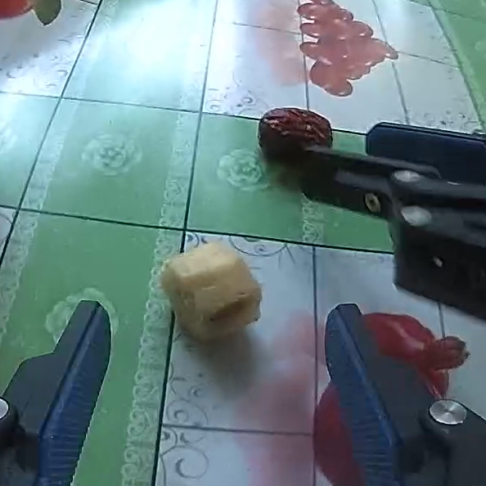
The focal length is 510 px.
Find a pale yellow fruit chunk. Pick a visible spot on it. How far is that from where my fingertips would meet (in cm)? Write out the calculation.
Where the fingertips would meet: at (214, 327), depth ≈ 13.1 cm
Pale yellow fruit chunk: at (210, 287), depth ≈ 13.8 cm
Forward = object depth − fingertip depth = 13.8 − 13.1 = 0.7 cm
Right of the fingertips ≈ -0.1 cm
Down from the fingertips ≈ -1.0 cm
Distance = √(forward² + right² + down²) = √(0.7² + (-0.1)² + (-1.0)²) = 1.2 cm
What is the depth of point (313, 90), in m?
0.23
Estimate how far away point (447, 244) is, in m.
0.09
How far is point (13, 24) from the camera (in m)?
0.22
